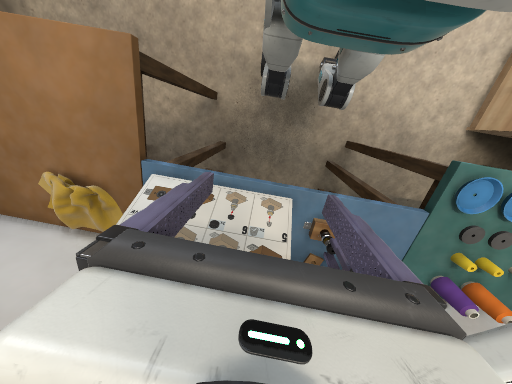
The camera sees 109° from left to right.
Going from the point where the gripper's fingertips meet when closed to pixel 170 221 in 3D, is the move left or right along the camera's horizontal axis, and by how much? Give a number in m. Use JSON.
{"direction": "left", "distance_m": 0.071}

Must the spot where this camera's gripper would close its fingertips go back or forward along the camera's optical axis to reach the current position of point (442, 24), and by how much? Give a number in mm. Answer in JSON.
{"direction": "forward", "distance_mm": 27}

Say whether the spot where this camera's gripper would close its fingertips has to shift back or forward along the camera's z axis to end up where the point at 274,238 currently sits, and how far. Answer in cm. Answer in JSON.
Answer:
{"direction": "forward", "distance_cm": 24.0}

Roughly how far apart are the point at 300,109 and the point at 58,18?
5.143 feet

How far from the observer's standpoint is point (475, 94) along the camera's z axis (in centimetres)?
106.2

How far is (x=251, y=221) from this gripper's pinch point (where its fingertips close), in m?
0.275

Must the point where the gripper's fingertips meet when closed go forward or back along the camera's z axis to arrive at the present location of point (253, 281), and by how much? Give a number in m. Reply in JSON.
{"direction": "back", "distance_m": 0.144}

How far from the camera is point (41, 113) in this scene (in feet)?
1.657

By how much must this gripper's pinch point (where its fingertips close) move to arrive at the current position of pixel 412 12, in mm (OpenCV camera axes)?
(184, -229, 23)

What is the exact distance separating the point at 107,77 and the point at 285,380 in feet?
2.148

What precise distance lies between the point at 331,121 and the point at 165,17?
3.809 ft

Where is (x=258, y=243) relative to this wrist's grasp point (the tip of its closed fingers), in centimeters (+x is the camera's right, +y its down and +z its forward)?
(-0.9, 12.2, 22.8)

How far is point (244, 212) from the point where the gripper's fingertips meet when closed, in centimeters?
28.6

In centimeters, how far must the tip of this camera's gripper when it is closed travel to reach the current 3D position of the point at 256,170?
114.0

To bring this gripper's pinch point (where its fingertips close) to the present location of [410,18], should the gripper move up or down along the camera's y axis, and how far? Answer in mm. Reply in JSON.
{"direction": "up", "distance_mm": 225}

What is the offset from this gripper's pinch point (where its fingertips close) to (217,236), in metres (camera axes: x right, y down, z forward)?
(-0.107, 0.106, 0.230)

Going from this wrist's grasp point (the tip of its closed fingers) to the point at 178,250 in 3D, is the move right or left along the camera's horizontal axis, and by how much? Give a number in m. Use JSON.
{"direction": "left", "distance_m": 0.045}

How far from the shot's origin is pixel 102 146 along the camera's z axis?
525mm

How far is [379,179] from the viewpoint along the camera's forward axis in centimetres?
128.6

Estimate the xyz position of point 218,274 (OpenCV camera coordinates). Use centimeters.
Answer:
(-1.3, 2.9, 6.4)
